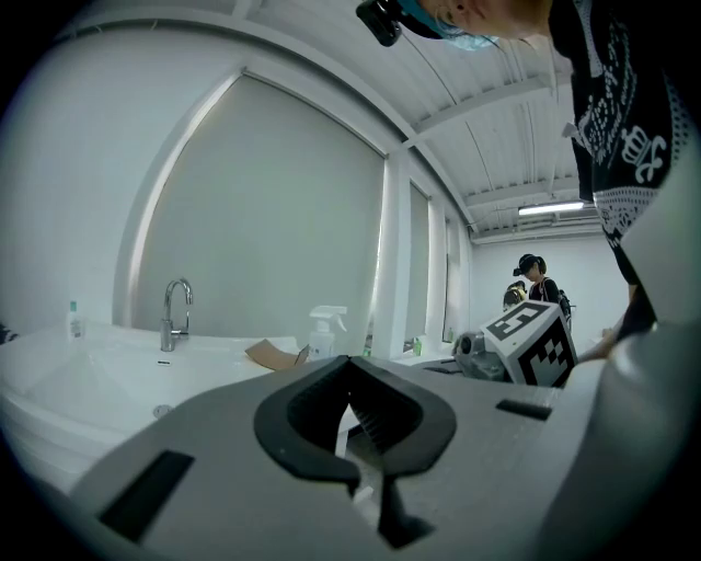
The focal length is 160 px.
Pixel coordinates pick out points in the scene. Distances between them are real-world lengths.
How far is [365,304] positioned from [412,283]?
0.85 meters

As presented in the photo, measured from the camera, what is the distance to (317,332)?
37.0 cm

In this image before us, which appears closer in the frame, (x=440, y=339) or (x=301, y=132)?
(x=301, y=132)

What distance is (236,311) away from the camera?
29.64 inches

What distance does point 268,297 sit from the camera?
879 millimetres

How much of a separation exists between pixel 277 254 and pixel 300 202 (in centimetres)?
39.2

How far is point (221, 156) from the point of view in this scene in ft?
2.19

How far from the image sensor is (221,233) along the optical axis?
2.332 feet

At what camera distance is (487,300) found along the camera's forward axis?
290.3 cm

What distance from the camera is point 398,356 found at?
133.6 cm

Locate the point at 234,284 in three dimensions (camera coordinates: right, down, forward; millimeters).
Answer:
(-581, 55, 756)

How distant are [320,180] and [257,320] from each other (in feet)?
3.44

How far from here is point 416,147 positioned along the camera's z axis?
1.81 meters

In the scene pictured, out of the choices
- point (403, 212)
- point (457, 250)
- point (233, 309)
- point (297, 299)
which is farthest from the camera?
point (457, 250)

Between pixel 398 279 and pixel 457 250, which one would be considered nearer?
pixel 398 279

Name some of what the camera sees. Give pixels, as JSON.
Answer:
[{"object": "person", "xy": [532, 283]}]

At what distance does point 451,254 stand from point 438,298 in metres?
1.35

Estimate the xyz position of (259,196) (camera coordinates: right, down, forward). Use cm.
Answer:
(-51.0, -44.8, 83.6)
